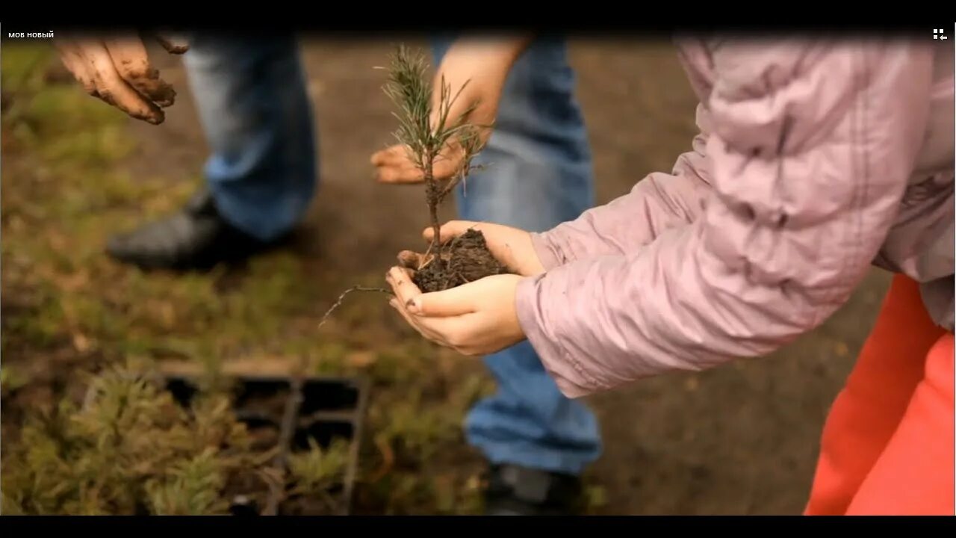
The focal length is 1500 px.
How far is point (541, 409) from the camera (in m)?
1.90
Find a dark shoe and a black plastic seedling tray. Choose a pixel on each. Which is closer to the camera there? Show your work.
Dark shoe: at (187, 240), depth ≈ 237.9 cm
Black plastic seedling tray: at (310, 421), depth ≈ 202.0 cm
Depths: 202.0 < 237.9
Answer: black plastic seedling tray
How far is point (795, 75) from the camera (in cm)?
128.0
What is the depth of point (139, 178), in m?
2.61
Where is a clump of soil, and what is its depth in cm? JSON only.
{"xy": [459, 263], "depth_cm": 151.9}
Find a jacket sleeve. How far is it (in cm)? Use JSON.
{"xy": [751, 220], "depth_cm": 134.6}
